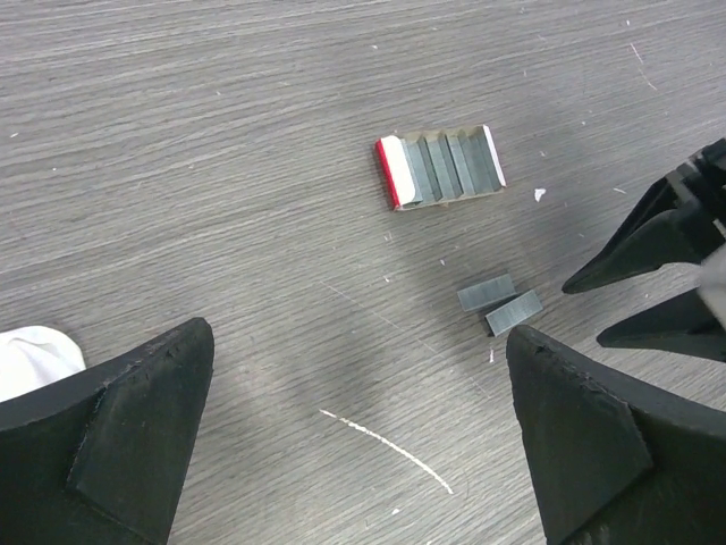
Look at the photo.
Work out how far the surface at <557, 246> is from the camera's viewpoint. Approx. 294 millimetres
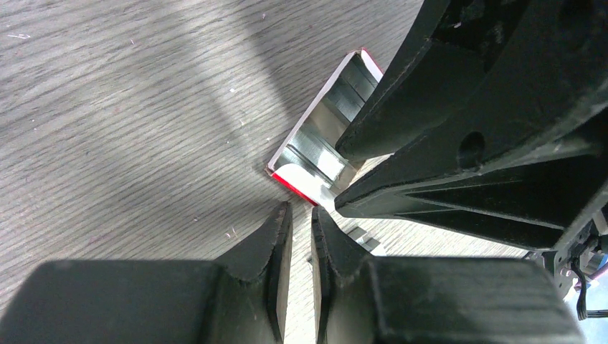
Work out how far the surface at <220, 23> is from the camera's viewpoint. Approx. 117 millimetres
